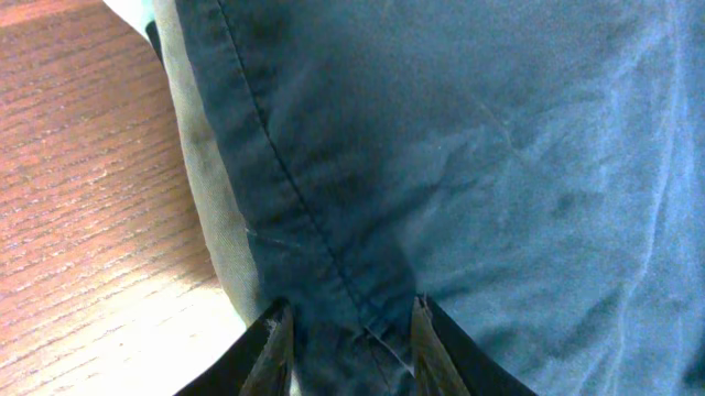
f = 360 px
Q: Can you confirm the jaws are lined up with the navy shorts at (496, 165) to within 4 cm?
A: No.
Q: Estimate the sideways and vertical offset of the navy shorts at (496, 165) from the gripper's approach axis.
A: 4.6 cm to the right; 3.3 cm up.
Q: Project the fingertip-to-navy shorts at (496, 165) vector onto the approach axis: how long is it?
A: 3.5 cm.
